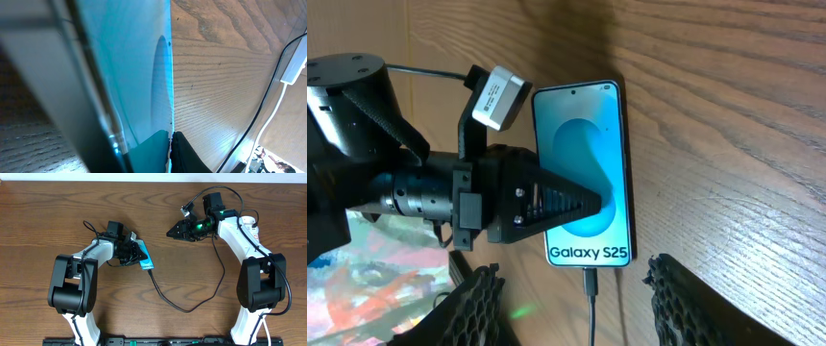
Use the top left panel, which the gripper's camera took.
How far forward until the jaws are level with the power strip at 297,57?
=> It's 28.6cm.
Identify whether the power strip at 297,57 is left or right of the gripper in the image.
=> That's right.
